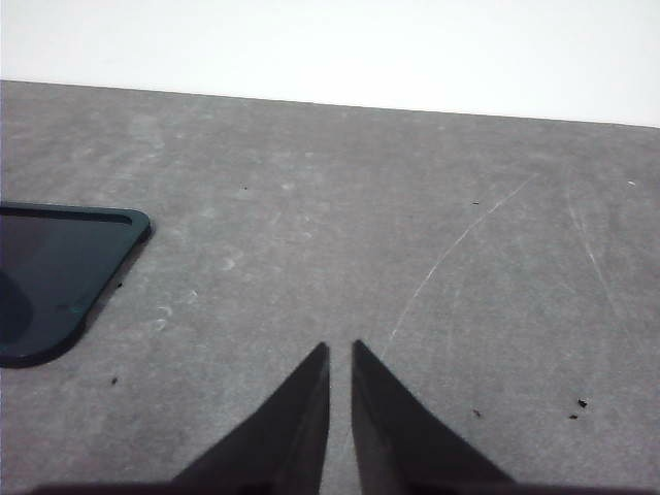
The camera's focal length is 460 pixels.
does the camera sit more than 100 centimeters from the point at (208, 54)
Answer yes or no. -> No
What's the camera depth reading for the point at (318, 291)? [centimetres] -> Approximately 33.0 centimeters
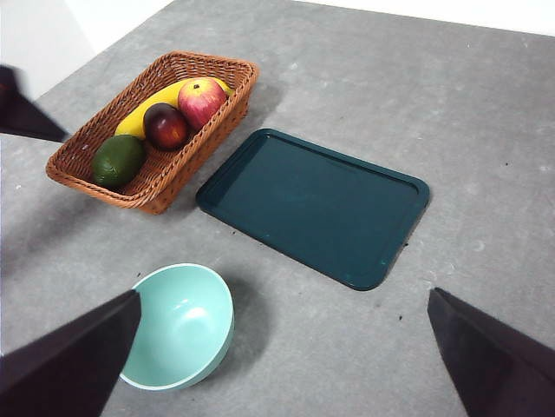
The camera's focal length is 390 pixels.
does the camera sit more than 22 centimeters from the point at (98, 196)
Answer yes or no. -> Yes
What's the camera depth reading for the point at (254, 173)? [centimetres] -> Approximately 53.2 centimeters
